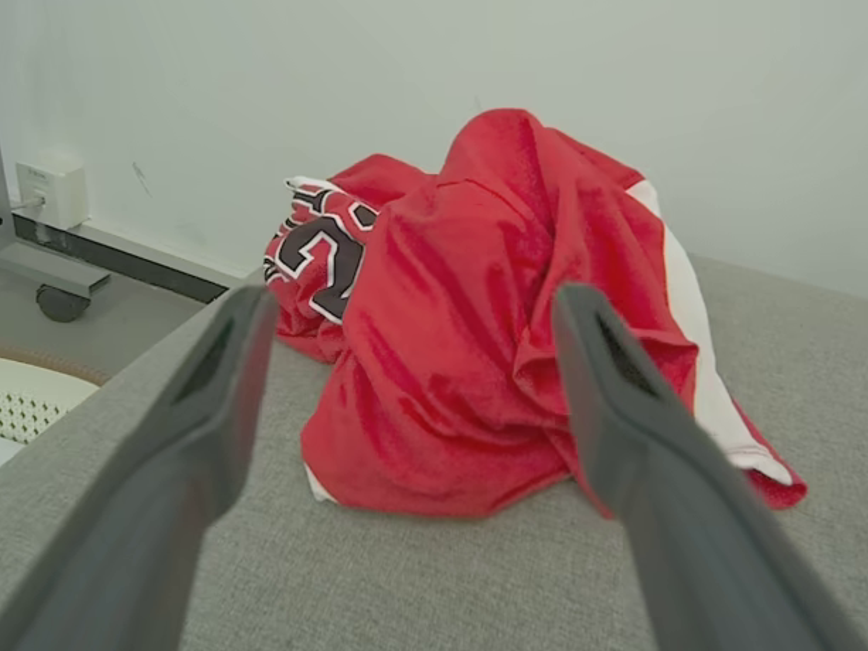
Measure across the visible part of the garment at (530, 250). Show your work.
True size ≈ 15.8 cm
Endpoints: (526, 112), (538, 489)
Size in pixels = √((538 − 526)² + (489 − 112)²) = 377 px
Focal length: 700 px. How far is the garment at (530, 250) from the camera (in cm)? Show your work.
Distance from the camera = focal length × true size / size in pixels = 700 × 15.8 / 377 = 29.3 cm
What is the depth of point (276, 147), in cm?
83.9
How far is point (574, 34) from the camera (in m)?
0.664
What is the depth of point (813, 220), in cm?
64.0
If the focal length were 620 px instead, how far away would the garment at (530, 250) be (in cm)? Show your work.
Distance from the camera = focal length × true size / size in pixels = 620 × 15.8 / 377 = 26.0 cm
